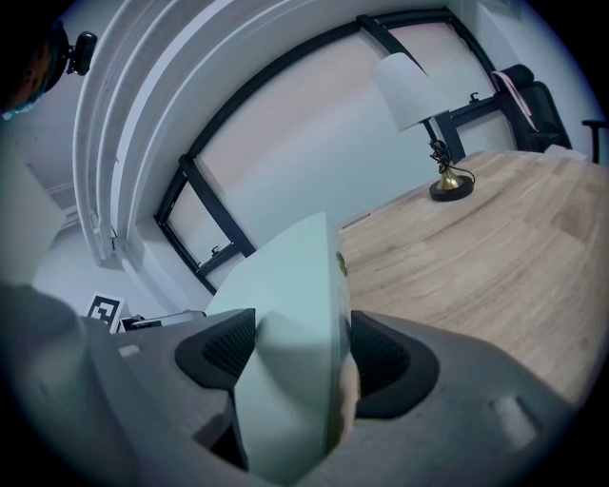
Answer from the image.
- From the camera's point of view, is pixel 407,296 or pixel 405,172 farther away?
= pixel 405,172
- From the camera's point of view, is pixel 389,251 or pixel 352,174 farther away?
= pixel 352,174
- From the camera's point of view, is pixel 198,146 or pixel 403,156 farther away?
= pixel 198,146
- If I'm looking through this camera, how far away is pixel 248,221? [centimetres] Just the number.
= 104.8
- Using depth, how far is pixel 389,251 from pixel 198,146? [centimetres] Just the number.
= 131.9
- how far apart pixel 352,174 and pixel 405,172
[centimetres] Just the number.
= 32.4
